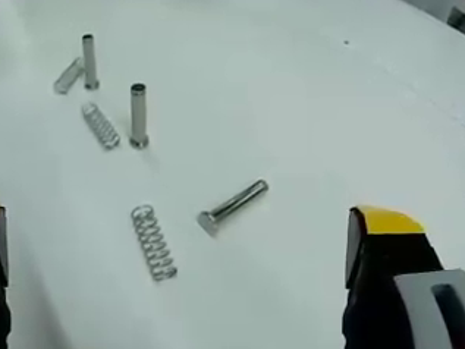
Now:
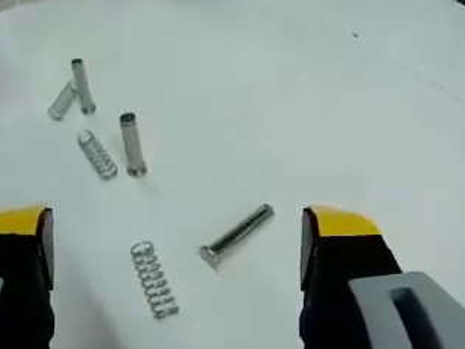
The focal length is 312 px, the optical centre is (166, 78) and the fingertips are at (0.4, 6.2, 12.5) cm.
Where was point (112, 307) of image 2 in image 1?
[111, 266]
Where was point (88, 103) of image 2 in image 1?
[93, 80]
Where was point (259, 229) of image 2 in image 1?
[254, 201]
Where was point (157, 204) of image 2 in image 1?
[158, 174]
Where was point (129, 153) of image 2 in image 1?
[134, 125]
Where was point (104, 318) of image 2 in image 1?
[105, 277]
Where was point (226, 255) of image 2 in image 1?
[224, 222]
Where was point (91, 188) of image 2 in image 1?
[94, 156]
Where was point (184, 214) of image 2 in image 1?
[183, 184]
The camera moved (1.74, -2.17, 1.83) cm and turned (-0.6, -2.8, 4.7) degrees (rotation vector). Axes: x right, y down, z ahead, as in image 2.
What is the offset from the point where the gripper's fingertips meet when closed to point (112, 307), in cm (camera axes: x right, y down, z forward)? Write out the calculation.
Match in image 1: (111, 266)
Lens distortion: too large to triangulate
Depth by eye ≈ 15.1 cm
Right of the camera ≈ -3.4 cm
Down from the camera ≈ 14.1 cm
From the fingertips = (right, down, depth) − fingertips = (-3.4, 14.1, 15.1) − (0.4, 6.2, 12.5) = (-3.8, 7.9, 2.6) cm
Between the fingers? no
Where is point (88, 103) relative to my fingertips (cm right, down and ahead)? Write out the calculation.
Match in image 1: (93, 80)
Lens distortion: small
Corrected for the turn = (93, 80) rotated by (0.6, 2.8, -4.7) degrees = (109, 82)
Parallax in x = 109 − 88 = 21 px
Pixels from centre = 109 − 166 = -57 px
Depth = (focal length × move right − pixels from centre × move ahead) ÷ parallax = (312 × 1.74 − (-57) × 1.83) ÷ 21 = (542.88 − (-104.31)) ÷ 21 = 647.19 ÷ 21 = 30.8 cm
Right of the camera ≈ -7.9 cm
Down from the camera ≈ 2.6 cm
From the fingertips = (right, down, depth) − fingertips = (-7.9, 2.6, 30.8) − (0.4, 6.2, 12.5) = (-8.3, -3.6, 18.3) cm
Between the fingers? no
